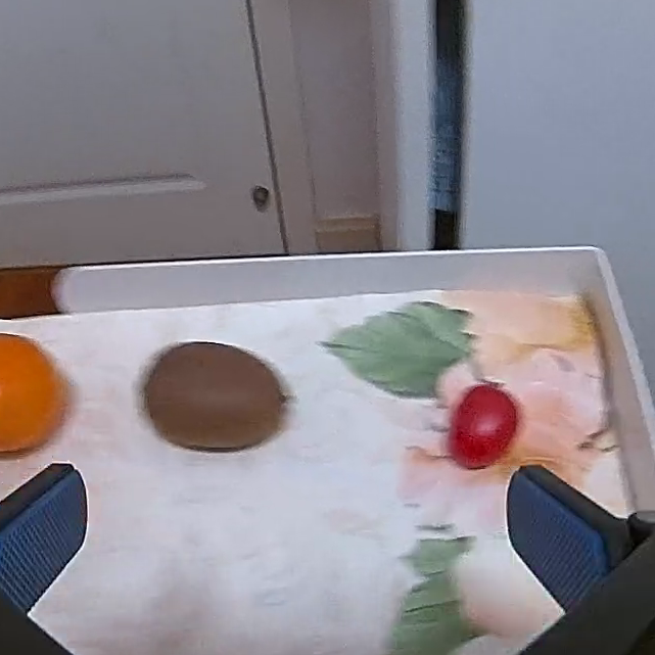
If the red cherry tomato at x=487, y=416 tows the kiwi behind it, which way is the pair heading in the image, right or left?

right

Which of the red cherry tomato at x=487, y=416 or the kiwi would a compact lightbox less easily hold for photographing?

the kiwi

From the camera's viewpoint, would 'go right of the kiwi' be a good hint for finding the red cherry tomato at x=487, y=416?

yes

Held at the same distance in front of a wrist camera, which would block more of the view, the red cherry tomato at x=487, y=416 or the kiwi?

the kiwi

